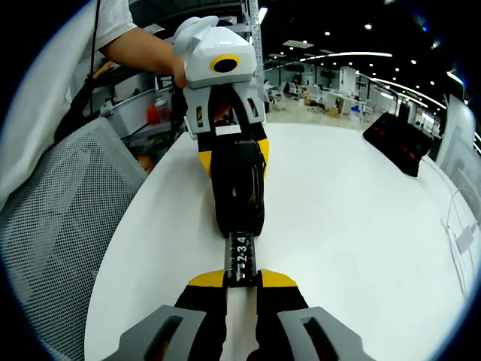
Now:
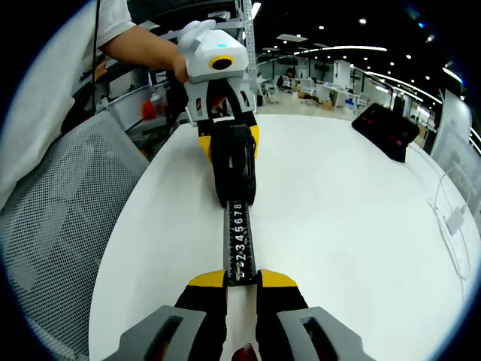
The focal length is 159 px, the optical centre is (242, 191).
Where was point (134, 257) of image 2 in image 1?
[128, 282]
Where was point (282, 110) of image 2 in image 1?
[289, 118]
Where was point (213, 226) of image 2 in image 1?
[214, 255]
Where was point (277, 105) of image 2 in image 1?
[283, 112]
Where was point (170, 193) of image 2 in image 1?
[167, 212]
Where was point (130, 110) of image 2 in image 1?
[134, 115]
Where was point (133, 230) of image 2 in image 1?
[127, 252]
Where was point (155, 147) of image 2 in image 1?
[159, 154]
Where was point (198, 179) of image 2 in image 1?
[198, 197]
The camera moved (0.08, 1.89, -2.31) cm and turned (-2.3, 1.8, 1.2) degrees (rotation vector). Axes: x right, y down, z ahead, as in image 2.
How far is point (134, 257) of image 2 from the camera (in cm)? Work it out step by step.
In image 1: (128, 282)
Lens distortion: too large to triangulate
Depth by eye ≈ 13.5 cm
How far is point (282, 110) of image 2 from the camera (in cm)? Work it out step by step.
In image 1: (289, 118)
Lens distortion: too large to triangulate
Depth by eye ≈ 273.2 cm
